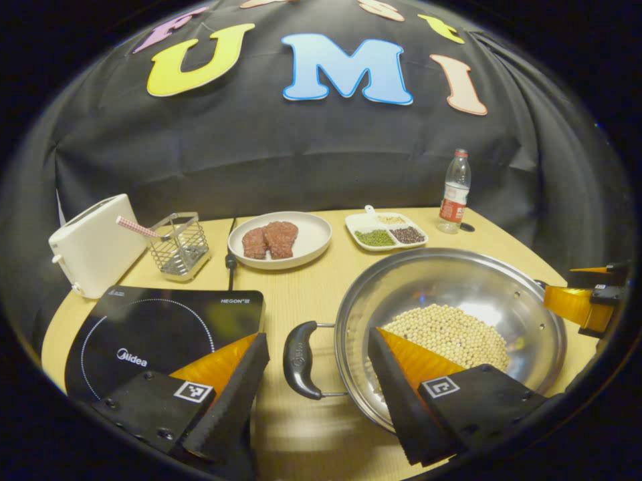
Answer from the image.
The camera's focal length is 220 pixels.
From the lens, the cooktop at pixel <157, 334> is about 162 mm away.
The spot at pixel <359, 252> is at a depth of 407 mm.
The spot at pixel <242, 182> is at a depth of 530 mm.
